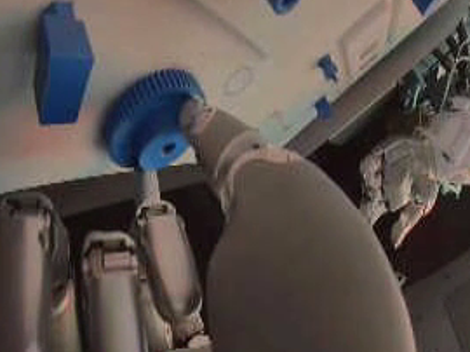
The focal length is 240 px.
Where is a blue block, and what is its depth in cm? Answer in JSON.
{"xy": [63, 60], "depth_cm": 4.7}
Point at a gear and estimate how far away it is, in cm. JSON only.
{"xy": [155, 115], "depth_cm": 10.9}
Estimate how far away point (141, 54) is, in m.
0.089
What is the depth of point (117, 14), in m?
0.068
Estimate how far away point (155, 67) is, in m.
0.099
